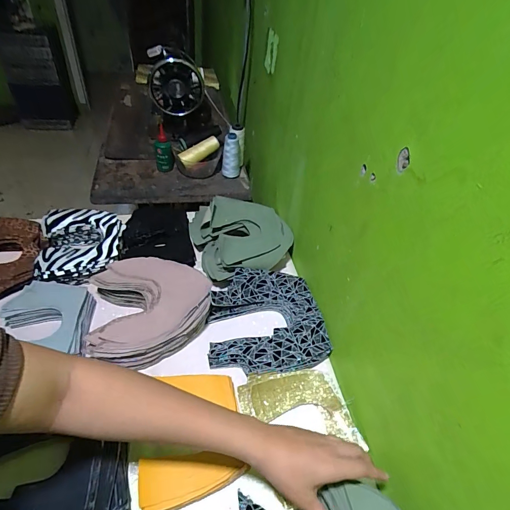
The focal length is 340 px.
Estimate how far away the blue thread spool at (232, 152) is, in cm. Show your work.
Endpoints: (230, 132), (230, 179)
Actual size: about 12.3 cm
Size in the image = 179 - 132 = 47 px
Depth = focal length * actual size / size in the image = 340 * 12.3 / 47 = 89.0 cm
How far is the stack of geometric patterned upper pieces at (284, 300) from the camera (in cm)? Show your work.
Endpoints: (207, 320), (324, 321)
Actual size: about 19.6 cm
Size in the image = sqrt((324 - 207)^2 + (321 - 320)^2) = 117 px
Depth = focal length * actual size / size in the image = 340 * 19.6 / 117 = 57.0 cm
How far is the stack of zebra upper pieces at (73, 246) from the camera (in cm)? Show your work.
Endpoints: (40, 226), (125, 226)
Actual size: about 15.8 cm
Size in the image = 125 - 40 = 85 px
Depth = focal length * actual size / size in the image = 340 * 15.8 / 85 = 63.2 cm
